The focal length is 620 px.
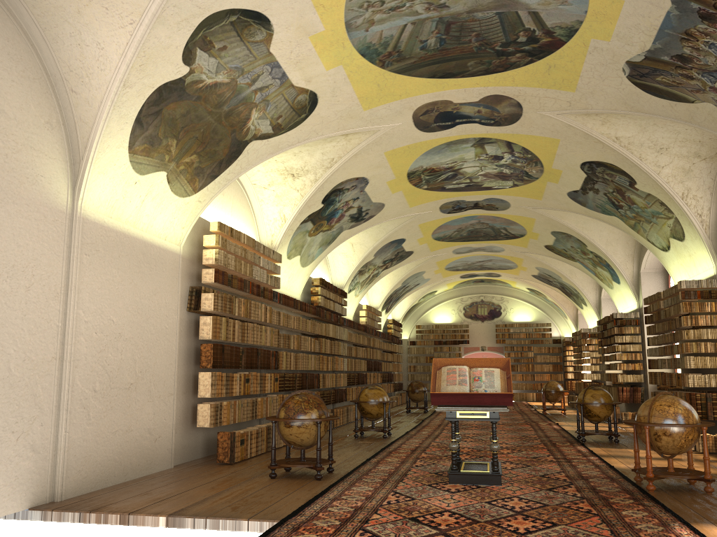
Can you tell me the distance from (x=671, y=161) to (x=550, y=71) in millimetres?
4260

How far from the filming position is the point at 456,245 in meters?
27.9

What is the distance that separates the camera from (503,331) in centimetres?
3908

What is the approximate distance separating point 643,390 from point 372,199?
11527 millimetres

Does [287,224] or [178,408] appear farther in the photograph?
[287,224]

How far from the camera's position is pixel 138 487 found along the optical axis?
9.55 meters

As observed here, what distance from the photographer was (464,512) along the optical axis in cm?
766

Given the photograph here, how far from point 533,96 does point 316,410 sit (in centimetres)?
774

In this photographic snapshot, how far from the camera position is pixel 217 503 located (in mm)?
8357

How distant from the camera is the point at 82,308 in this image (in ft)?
29.9

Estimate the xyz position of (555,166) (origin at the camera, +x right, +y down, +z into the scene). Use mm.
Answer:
(5244, -3041, 16517)

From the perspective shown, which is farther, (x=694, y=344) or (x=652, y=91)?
(x=694, y=344)

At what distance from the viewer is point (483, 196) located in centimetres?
2039

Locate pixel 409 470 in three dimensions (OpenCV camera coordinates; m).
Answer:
(0.89, 3.35, 10.92)

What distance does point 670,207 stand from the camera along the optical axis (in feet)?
48.9

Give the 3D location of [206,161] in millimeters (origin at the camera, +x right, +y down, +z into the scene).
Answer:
(-2820, -2207, 11494)

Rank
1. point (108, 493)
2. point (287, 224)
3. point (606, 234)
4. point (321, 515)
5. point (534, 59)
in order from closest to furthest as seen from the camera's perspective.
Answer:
1. point (321, 515)
2. point (108, 493)
3. point (534, 59)
4. point (287, 224)
5. point (606, 234)

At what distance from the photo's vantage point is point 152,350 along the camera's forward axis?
10948 mm

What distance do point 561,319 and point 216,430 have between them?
30.2 metres

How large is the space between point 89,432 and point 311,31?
23.1ft

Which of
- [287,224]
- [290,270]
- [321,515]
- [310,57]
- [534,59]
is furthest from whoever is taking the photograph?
[290,270]

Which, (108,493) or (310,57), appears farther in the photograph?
(310,57)

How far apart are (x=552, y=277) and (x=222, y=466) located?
77.5 ft
